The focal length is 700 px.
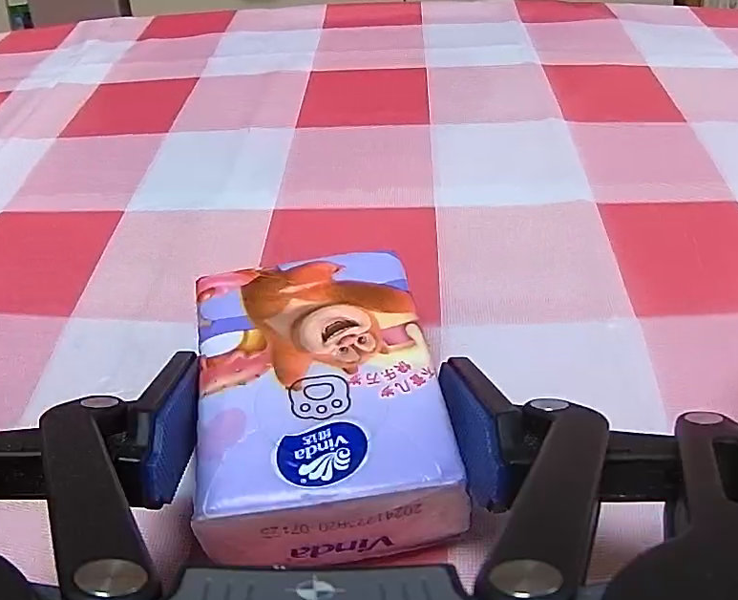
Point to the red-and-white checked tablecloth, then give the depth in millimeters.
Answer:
(457, 131), 267 millimeters

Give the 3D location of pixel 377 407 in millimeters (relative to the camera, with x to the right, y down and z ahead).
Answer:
(2, 18, 122)

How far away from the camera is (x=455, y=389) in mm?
123

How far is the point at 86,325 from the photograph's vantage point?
0.639ft

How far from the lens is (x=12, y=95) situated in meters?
0.32

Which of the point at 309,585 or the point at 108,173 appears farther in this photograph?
the point at 108,173

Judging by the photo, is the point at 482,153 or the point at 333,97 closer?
the point at 482,153

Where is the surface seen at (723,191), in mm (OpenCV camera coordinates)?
(126, -35, 229)

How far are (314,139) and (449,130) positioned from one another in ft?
0.17

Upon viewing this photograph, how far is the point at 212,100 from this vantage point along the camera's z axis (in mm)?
296

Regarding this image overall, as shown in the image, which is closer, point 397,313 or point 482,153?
point 397,313

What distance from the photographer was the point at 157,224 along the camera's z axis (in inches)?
9.06

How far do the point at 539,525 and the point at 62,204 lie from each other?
0.22 metres

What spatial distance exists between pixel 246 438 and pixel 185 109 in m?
0.21

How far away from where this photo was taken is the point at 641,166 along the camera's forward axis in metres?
0.24

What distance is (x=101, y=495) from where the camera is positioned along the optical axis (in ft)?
0.24

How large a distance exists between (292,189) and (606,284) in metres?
0.11

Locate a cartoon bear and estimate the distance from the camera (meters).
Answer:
(323, 388), 0.125 meters

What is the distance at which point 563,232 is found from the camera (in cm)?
21.8
